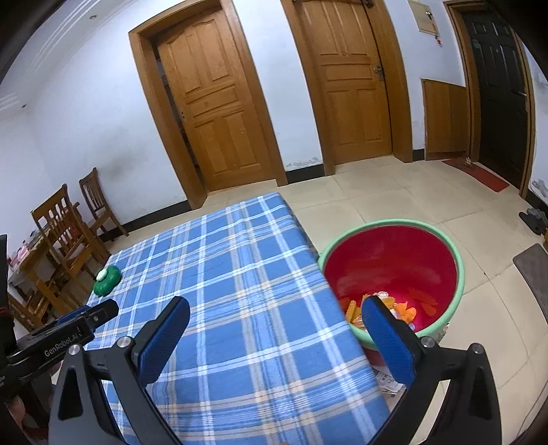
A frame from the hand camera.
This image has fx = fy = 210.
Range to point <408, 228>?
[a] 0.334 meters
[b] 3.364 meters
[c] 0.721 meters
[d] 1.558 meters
a
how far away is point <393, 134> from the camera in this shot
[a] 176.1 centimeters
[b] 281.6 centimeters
a
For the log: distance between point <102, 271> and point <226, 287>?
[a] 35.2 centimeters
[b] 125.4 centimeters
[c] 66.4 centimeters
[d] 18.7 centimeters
a
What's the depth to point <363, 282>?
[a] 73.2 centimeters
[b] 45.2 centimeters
b
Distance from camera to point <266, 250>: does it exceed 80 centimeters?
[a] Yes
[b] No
b
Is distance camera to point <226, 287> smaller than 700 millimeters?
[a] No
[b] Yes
b
